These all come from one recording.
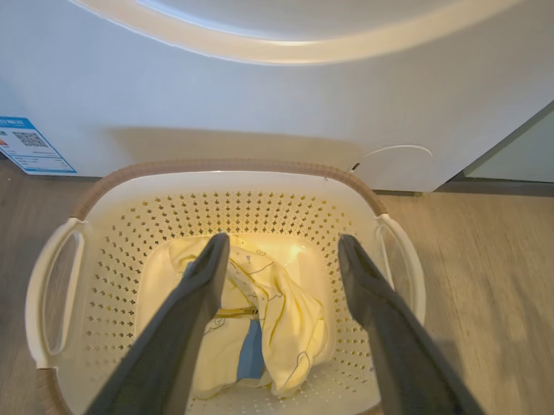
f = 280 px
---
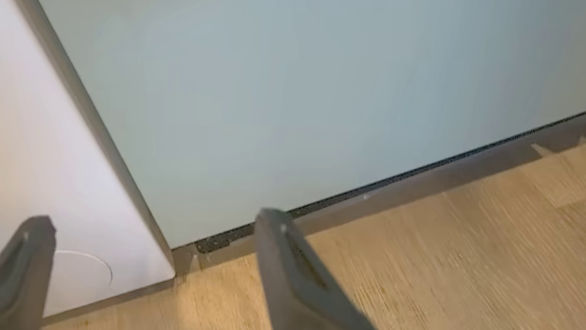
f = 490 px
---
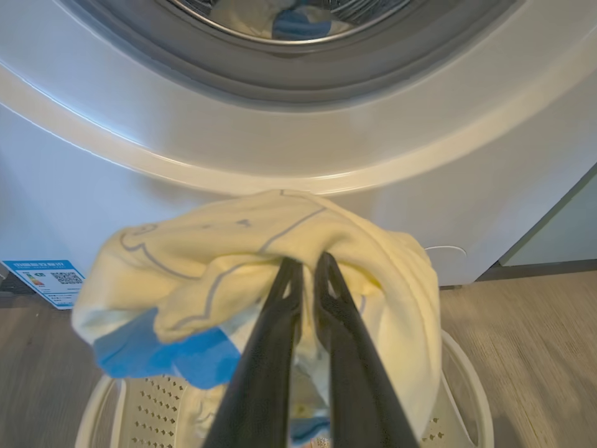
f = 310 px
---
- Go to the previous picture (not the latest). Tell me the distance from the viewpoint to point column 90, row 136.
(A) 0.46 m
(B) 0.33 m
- (B) 0.33 m
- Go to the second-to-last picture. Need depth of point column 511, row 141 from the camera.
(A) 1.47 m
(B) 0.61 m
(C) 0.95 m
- (B) 0.61 m
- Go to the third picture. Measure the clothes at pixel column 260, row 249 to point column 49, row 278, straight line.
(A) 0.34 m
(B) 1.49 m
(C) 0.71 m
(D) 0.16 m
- (A) 0.34 m
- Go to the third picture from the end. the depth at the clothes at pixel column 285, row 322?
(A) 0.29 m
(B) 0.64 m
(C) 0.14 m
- (A) 0.29 m
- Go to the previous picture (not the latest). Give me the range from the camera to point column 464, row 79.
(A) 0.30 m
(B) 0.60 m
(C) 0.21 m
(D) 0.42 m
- (D) 0.42 m
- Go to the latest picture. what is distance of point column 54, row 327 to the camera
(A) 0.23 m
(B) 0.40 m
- (B) 0.40 m
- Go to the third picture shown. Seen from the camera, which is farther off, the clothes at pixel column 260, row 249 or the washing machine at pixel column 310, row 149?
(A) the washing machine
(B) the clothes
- (A) the washing machine
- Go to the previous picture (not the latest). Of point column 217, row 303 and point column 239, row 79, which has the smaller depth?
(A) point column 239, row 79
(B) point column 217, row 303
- (A) point column 239, row 79
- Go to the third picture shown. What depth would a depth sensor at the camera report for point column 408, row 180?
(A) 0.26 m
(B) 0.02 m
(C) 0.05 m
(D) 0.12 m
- (A) 0.26 m
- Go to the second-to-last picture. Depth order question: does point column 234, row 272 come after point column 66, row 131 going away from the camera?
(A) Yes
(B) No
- (A) Yes
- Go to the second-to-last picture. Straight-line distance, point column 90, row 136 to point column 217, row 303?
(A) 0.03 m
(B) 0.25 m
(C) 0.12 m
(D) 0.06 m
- (B) 0.25 m
